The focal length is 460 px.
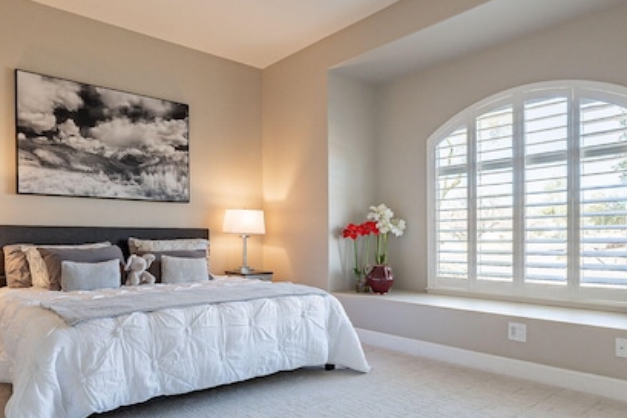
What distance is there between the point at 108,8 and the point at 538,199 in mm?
4120

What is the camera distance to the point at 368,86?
528 centimetres

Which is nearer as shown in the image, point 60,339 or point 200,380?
point 60,339

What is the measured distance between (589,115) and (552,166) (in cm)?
45

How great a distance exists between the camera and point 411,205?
488cm

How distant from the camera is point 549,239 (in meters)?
3.76

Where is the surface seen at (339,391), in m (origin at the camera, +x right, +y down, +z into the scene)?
(0.17, 1.23, 3.01)

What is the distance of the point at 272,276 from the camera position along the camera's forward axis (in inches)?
207

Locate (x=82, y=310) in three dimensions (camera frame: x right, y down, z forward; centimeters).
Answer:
(-125, 55, 246)

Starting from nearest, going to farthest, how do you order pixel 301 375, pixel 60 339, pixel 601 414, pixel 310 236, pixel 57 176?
pixel 60 339
pixel 601 414
pixel 301 375
pixel 57 176
pixel 310 236

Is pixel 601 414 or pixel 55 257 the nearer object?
pixel 601 414

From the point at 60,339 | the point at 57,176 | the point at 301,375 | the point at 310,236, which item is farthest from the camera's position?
the point at 310,236

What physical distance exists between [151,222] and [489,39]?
11.9ft

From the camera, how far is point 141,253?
4280 millimetres

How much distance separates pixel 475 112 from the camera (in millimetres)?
4398

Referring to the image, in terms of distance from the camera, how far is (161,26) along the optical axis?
4.64 m

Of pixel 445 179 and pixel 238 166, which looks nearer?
pixel 445 179

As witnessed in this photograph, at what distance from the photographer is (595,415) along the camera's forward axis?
103 inches

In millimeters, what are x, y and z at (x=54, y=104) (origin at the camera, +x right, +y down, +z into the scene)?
(-2295, -911, 4166)

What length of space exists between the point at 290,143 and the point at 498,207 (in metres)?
2.36

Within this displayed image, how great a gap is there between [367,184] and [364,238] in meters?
0.60

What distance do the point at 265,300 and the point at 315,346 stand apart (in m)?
0.53

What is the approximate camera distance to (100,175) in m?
4.39
